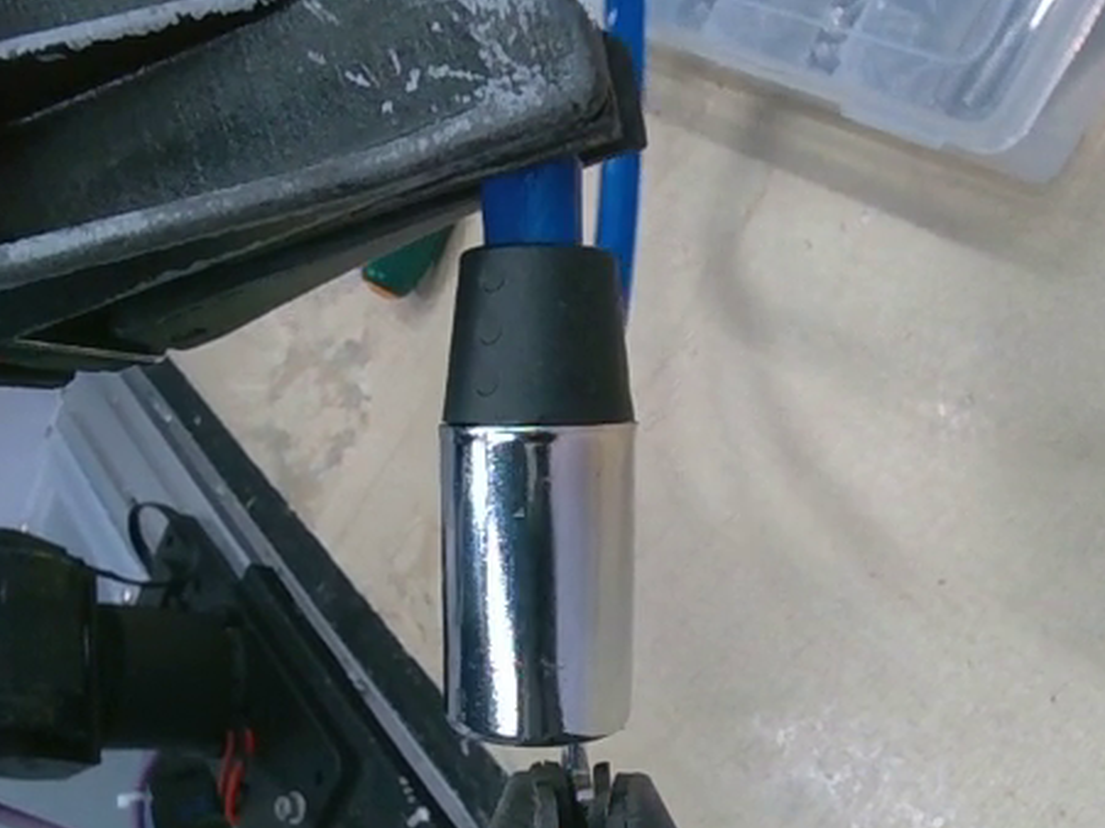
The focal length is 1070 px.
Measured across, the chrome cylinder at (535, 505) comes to 2.2 cm.
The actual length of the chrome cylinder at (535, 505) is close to 3.7 cm.
